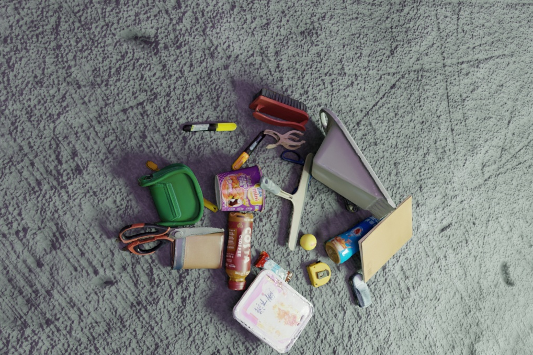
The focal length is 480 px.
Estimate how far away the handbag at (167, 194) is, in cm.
102.6
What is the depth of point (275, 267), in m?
1.136
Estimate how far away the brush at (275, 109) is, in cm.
114.6
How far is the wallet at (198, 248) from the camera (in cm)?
107.4
